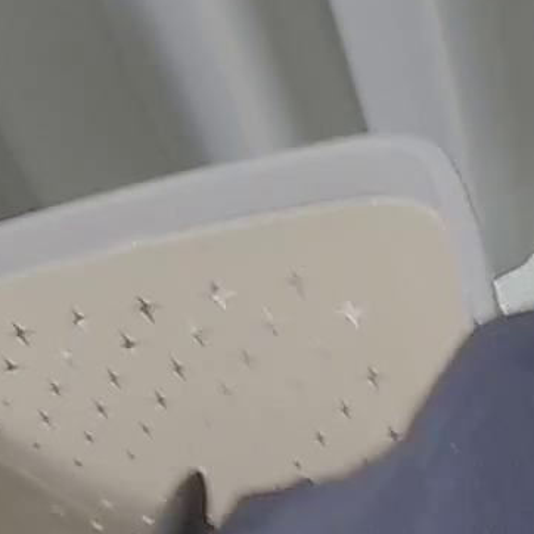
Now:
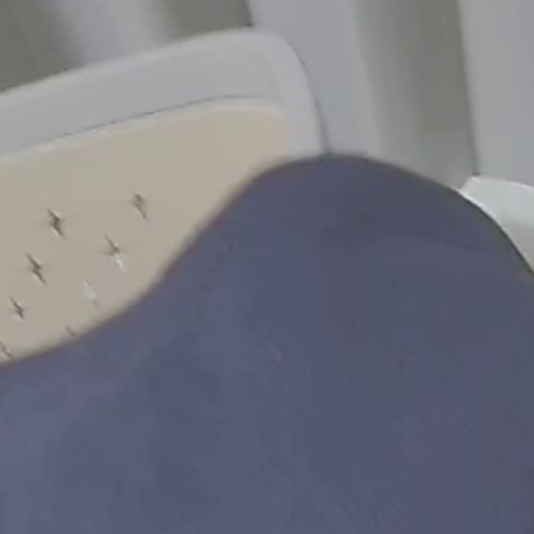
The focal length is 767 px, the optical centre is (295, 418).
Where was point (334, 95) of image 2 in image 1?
[434, 141]
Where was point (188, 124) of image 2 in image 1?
[341, 208]
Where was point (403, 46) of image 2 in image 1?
[500, 95]
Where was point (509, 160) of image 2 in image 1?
out of view
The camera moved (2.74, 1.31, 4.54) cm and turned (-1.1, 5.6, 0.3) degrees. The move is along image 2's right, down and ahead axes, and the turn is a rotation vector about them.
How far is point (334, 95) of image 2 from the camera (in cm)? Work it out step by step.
Same point in image 1: (434, 141)
Lens distortion: too large to triangulate
Estimated depth ≈ 64.0 cm
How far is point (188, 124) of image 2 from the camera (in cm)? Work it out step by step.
Same point in image 1: (341, 208)
Lens distortion: too large to triangulate
Estimated depth ≈ 26.7 cm
